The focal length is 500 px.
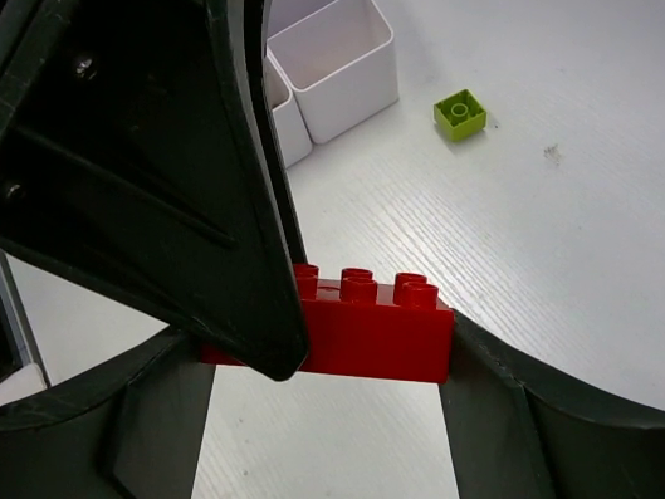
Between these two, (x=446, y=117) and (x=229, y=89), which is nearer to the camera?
(x=229, y=89)

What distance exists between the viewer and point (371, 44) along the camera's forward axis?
0.429m

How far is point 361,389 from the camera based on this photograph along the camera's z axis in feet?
1.138

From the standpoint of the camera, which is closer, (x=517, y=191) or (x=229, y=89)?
(x=229, y=89)

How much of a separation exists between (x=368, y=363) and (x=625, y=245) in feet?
0.993

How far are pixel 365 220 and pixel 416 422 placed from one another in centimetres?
16.1

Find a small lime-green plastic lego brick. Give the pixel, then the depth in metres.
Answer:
(460,113), 0.417 metres

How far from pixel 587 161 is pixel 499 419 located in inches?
14.05

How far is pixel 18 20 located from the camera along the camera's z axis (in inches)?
3.26

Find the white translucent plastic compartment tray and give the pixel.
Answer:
(335, 68)

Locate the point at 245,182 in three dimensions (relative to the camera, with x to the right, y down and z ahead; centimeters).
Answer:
(-1.8, -1.4, 10.5)

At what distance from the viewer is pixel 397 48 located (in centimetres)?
48.2

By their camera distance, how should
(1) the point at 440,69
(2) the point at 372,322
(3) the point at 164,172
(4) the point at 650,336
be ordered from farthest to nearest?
(1) the point at 440,69
(4) the point at 650,336
(2) the point at 372,322
(3) the point at 164,172

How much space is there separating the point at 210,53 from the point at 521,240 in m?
0.323

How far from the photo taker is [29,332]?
42.7 centimetres

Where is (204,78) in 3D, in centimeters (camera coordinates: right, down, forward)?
(-2.5, -3.4, 9.7)

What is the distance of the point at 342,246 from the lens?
0.399m

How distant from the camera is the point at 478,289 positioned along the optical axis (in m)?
0.361

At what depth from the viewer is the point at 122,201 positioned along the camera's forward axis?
103 millimetres
